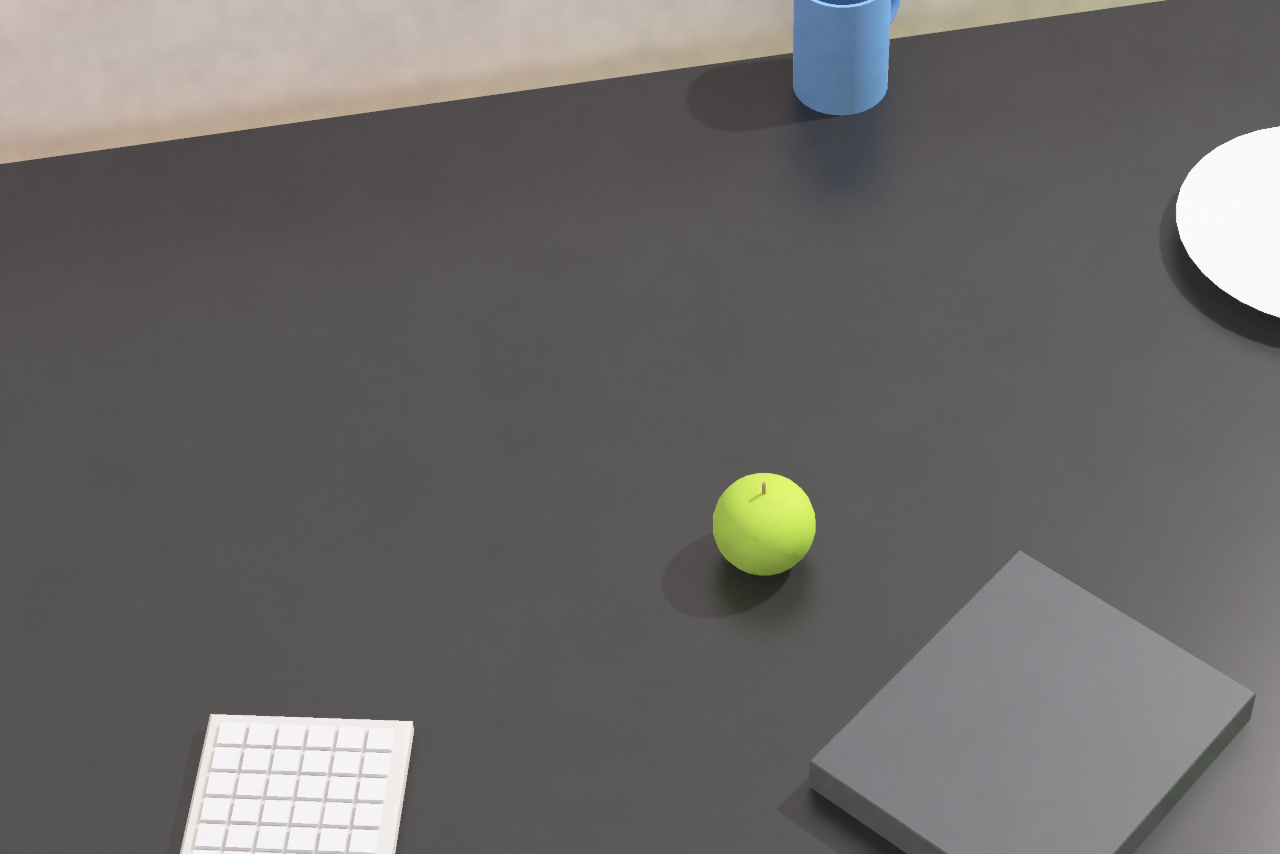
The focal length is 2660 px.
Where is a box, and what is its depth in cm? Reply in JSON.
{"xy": [1032, 728], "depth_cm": 163.9}
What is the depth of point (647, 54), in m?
2.150
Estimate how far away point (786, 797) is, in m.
1.646
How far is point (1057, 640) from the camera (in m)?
1.684
